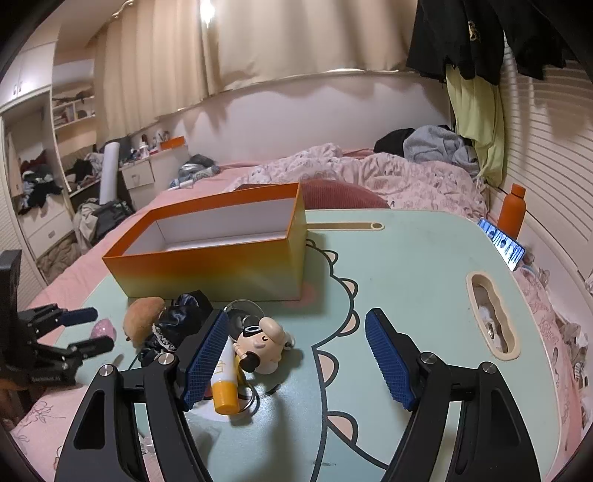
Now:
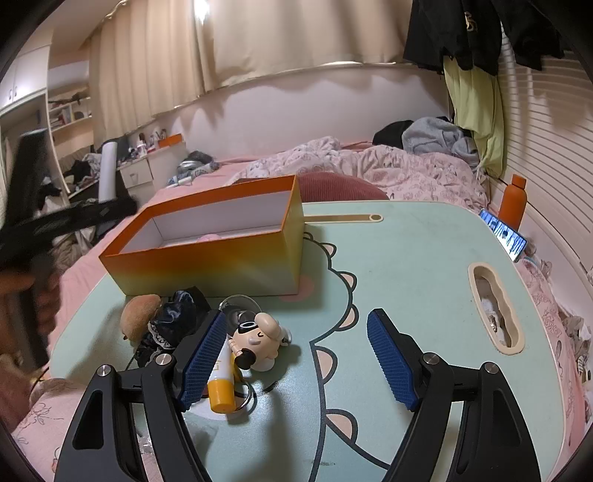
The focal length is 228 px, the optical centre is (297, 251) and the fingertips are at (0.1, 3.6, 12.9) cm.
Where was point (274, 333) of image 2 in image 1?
[278, 337]
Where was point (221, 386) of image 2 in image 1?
[225, 388]
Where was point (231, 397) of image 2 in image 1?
[235, 399]
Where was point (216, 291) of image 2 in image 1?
[220, 295]
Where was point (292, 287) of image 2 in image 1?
[295, 293]
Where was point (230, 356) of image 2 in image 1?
[234, 359]
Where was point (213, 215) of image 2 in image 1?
[216, 220]
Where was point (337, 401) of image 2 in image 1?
[338, 404]
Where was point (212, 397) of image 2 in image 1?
[217, 399]
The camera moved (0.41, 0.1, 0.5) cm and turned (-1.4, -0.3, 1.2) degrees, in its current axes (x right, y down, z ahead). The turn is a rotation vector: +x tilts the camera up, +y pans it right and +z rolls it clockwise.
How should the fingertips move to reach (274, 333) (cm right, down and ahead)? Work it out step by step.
Match in image 1: (278, 337)
Lens distortion: small
With the camera's turn undone = (278, 337) rotated by (1.4, 0.3, -1.2) degrees = (281, 331)
Shift in x = 281 − 274 = 7 px, too small to triangulate
Depth ≈ 14.0 cm
Right of the camera ≈ -1.5 cm
Down from the camera ≈ 5.3 cm
Offset = (right, down, depth) − fingertips = (-1.5, 5.3, 14.0) − (0.1, 3.6, 12.9) = (-1.6, 1.7, 1.1) cm
If I closed now, would that point be between the fingertips? no
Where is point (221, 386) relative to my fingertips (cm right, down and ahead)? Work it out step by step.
Match in image 1: (225, 388)
Lens distortion: too large to triangulate
Depth ≈ 12.1 cm
Right of the camera ≈ -4.8 cm
Down from the camera ≈ 8.6 cm
Offset = (right, down, depth) − fingertips = (-4.8, 8.6, 12.1) − (0.1, 3.6, 12.9) = (-4.9, 5.0, -0.8) cm
If I closed now, would that point be between the fingertips? no
